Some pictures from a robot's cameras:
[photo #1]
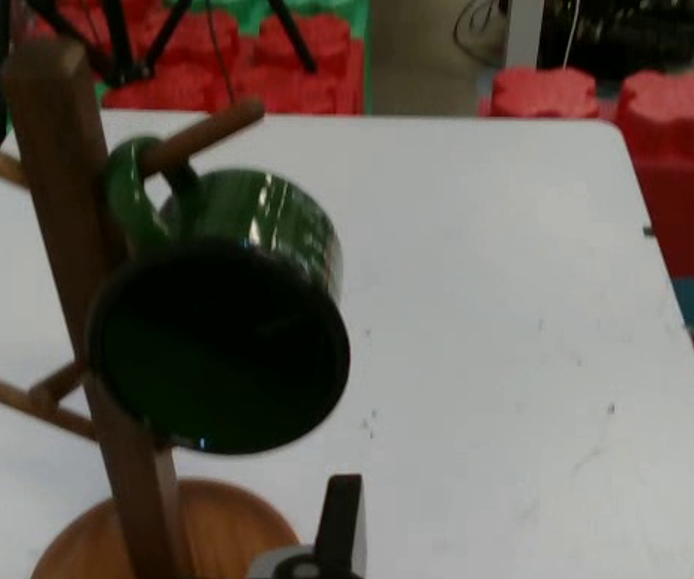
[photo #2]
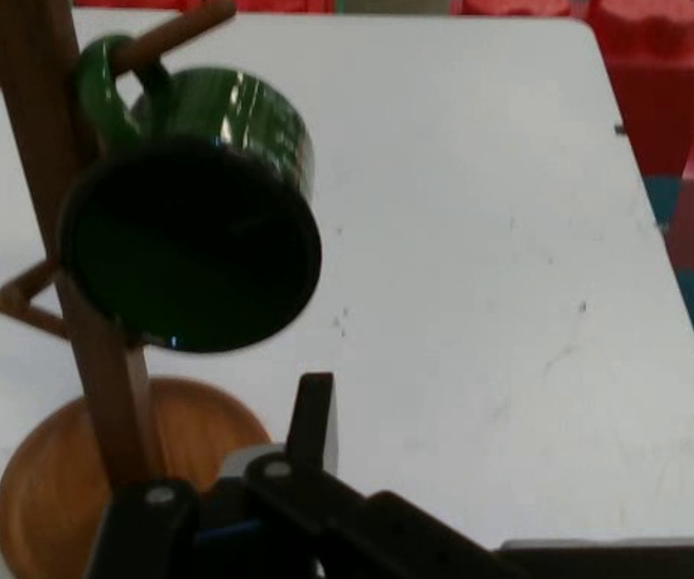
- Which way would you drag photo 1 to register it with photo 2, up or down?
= up
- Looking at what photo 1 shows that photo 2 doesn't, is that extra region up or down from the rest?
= up
